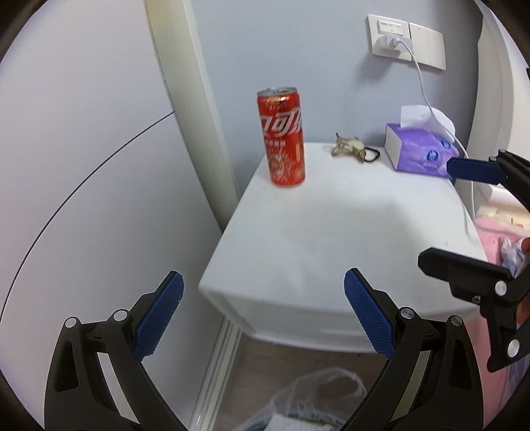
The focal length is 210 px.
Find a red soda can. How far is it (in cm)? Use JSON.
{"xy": [283, 138], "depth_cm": 24.9}
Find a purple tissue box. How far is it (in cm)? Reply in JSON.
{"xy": [421, 153], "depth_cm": 25.2}
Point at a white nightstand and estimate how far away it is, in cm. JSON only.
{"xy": [331, 239], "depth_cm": 21.8}
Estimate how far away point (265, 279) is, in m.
0.194
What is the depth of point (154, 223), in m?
0.332
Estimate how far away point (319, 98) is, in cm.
35.2
